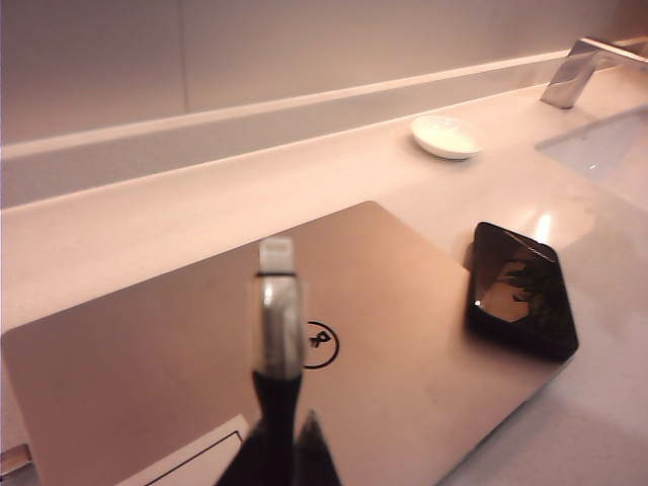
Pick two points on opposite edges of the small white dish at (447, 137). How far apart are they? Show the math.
Real span ~ 9.9 cm
Edges: (411, 130), (482, 144)
Span in pixels = sqrt((482 - 411)**2 + (144 - 130)**2) = 72 px
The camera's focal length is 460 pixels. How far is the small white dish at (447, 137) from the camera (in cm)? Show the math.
Depth = focal length * real span / span in pixels = 460 * 9.9 / 72 = 63.2 cm
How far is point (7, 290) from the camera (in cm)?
34.2
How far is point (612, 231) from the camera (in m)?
0.52
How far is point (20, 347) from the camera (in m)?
0.28
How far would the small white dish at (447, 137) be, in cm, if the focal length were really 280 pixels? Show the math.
Depth = focal length * real span / span in pixels = 280 * 9.9 / 72 = 38.5 cm
